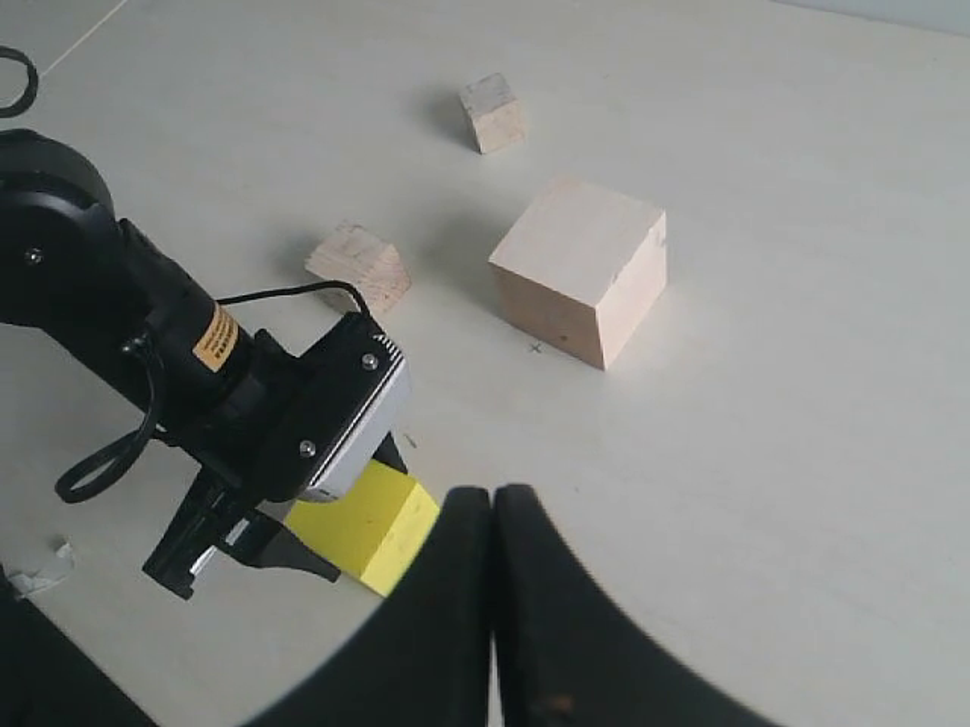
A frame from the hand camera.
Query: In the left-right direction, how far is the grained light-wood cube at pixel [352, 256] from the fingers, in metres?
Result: It's 0.089 metres to the left.
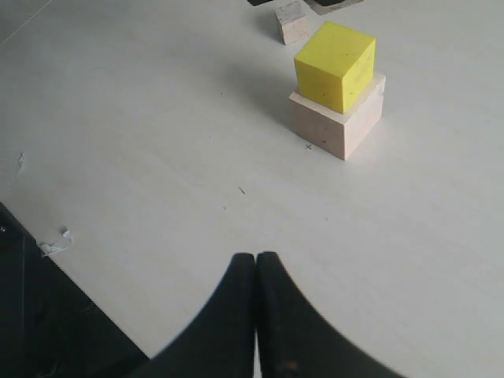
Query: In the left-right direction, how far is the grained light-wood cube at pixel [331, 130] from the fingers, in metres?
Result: It's 0.098 metres to the right.
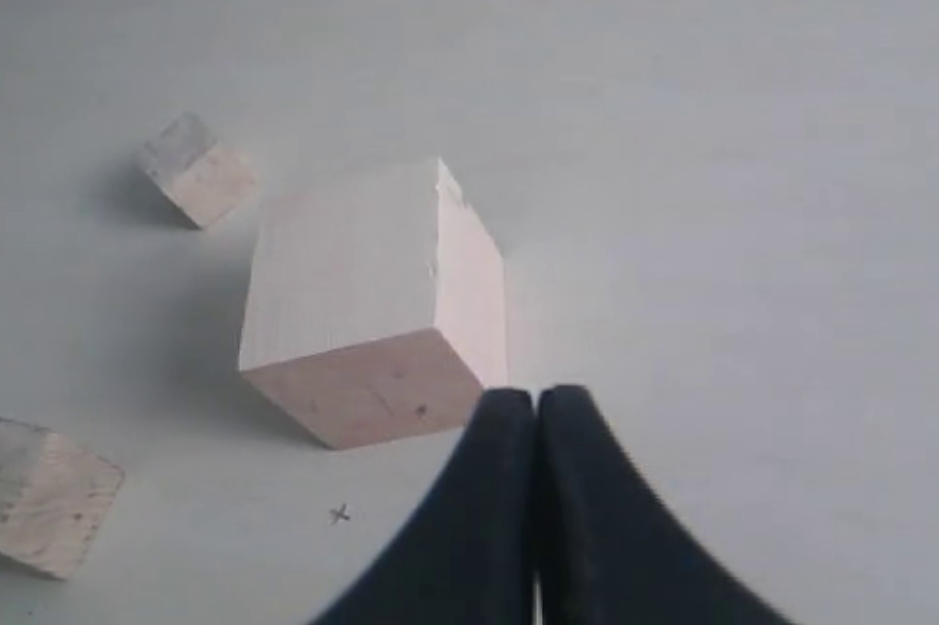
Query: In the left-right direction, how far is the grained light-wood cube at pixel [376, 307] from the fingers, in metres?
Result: It's 0.052 metres to the left.
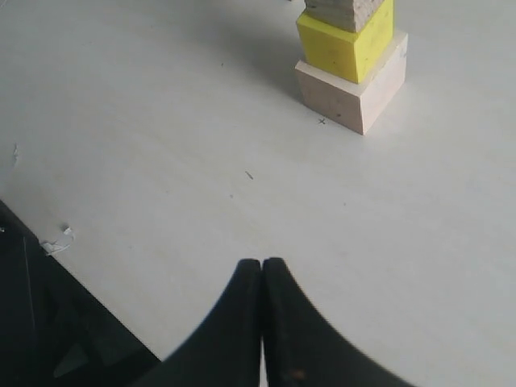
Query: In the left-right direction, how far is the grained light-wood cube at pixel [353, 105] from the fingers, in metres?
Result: It's 0.099 metres to the right.
